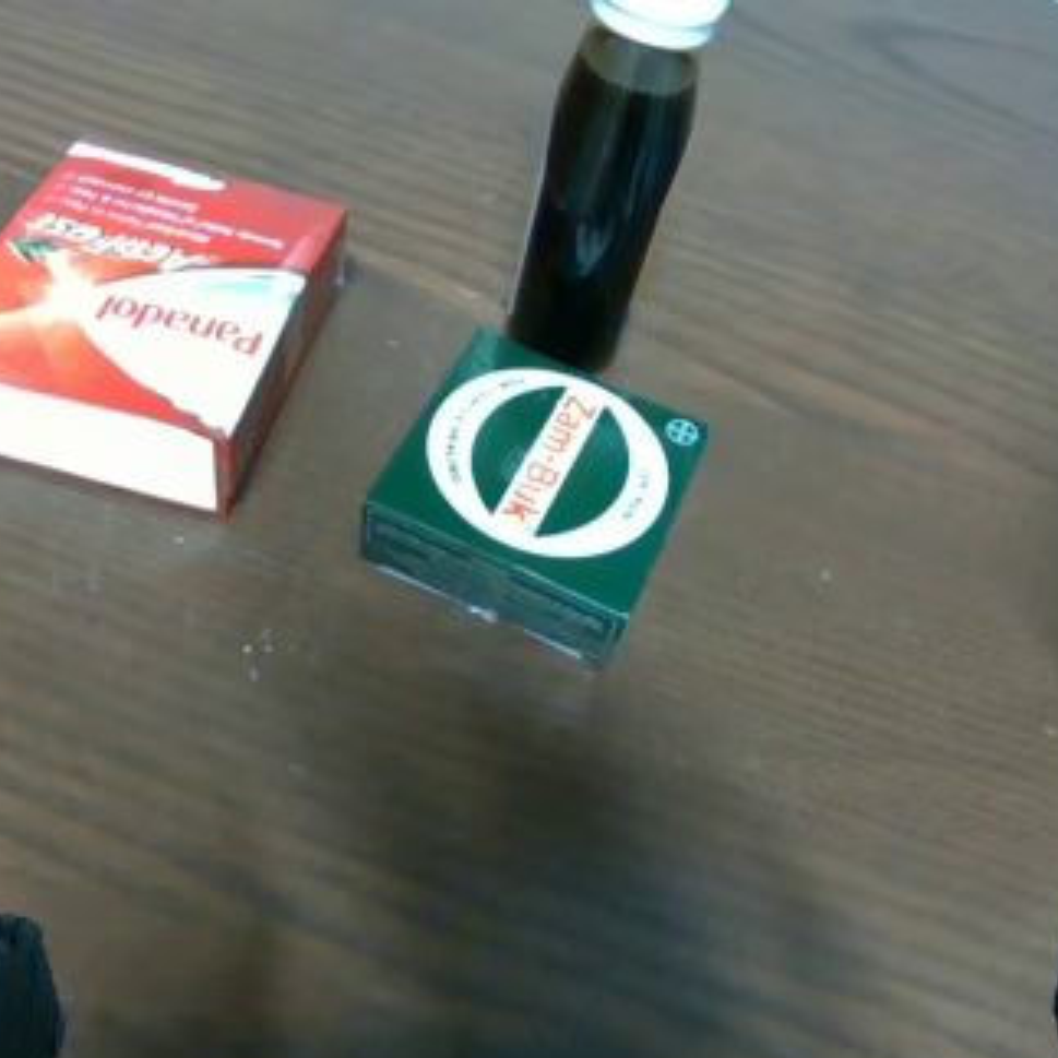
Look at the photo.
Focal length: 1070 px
Width of the green box at (519,506) please.
Just about 6.2 cm.
